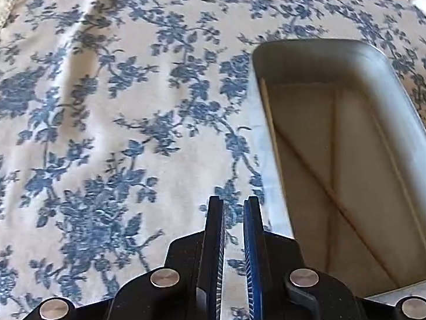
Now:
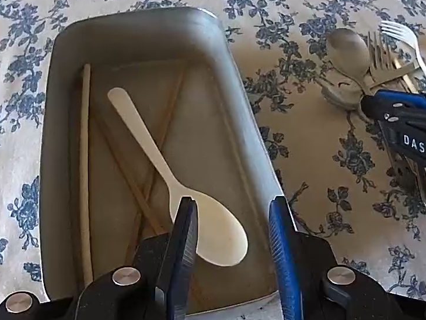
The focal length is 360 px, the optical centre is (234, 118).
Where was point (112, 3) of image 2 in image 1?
[260, 22]
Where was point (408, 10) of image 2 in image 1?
out of view
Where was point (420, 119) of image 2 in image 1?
moved
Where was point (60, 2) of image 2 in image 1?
[207, 14]
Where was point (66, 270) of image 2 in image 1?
hidden
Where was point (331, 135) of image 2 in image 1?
out of view
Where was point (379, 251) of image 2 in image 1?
out of view
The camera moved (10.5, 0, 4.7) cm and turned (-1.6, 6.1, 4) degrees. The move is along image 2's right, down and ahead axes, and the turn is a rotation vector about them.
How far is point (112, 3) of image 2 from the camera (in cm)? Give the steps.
Same point in image 1: (260, 22)
Lens distortion: too large to triangulate
Depth ≈ 34.2 cm
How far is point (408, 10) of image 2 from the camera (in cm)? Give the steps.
Same point in image 1: out of view, so can't triangulate
Depth ≈ 39.7 cm
